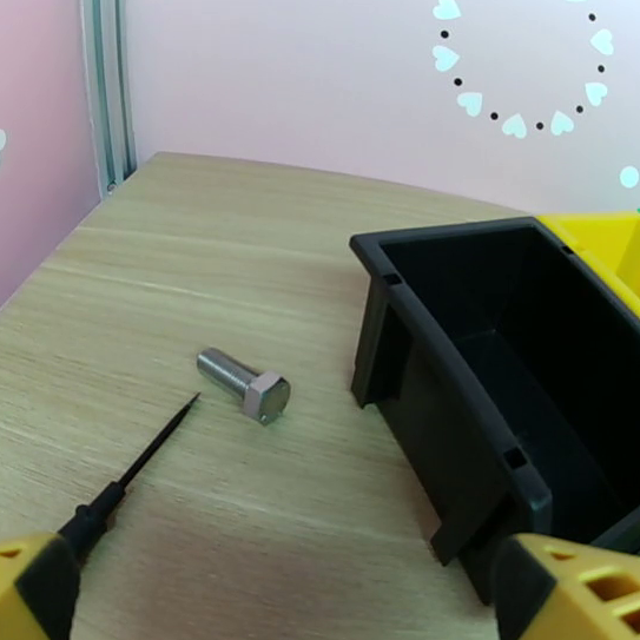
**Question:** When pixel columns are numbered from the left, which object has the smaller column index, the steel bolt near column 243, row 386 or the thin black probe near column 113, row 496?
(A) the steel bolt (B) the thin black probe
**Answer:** (B) the thin black probe

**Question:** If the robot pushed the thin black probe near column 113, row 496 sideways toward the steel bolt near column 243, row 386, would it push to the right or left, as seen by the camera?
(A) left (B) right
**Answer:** (B) right

